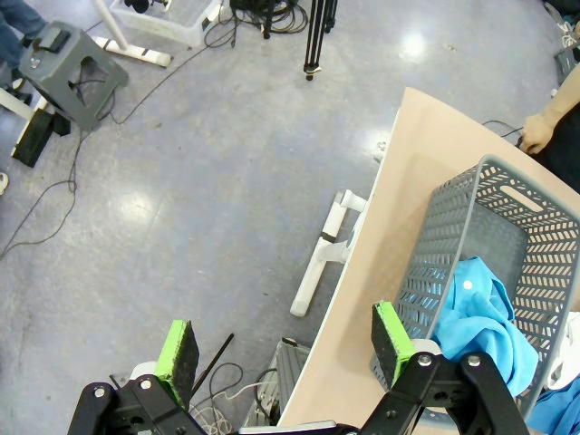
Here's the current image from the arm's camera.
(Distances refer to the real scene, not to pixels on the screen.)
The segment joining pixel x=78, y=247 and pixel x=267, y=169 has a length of 0.9 m.
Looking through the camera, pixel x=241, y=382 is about 1.2 m away.
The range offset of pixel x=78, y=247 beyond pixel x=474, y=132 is 0.8 m.
